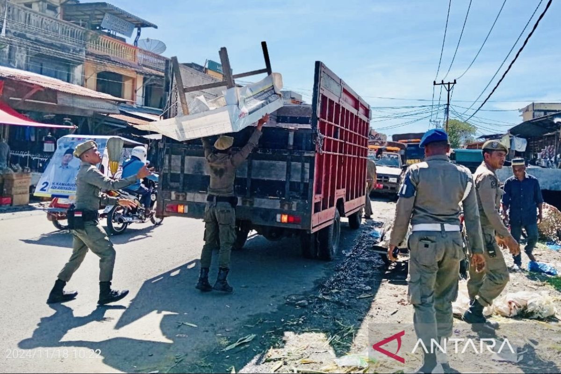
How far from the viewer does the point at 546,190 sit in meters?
12.7

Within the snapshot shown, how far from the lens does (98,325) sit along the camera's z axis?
4.39 m

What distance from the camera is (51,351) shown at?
3789mm

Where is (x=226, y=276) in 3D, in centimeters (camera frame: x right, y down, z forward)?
(-68, 112, 554)

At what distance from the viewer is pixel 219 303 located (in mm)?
5109

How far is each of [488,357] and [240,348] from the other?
2229 millimetres

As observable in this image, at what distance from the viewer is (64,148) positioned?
956 cm

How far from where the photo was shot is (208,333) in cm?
428

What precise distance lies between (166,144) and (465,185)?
433 cm

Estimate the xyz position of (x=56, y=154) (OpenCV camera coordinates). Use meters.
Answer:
(-4.88, -0.72, 9.59)

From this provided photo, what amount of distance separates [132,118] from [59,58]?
4.07m

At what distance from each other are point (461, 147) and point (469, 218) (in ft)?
166

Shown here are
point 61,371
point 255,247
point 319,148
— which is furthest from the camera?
point 255,247

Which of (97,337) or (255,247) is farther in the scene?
(255,247)

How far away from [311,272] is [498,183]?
3126mm

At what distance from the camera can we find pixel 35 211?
11.8 meters

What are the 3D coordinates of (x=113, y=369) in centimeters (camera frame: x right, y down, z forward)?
(-133, 145, 351)

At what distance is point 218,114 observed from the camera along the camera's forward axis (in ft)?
16.8

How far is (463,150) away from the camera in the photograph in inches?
746

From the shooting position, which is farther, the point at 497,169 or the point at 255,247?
the point at 255,247

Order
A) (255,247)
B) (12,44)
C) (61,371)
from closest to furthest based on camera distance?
(61,371), (255,247), (12,44)

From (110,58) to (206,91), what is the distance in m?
17.0
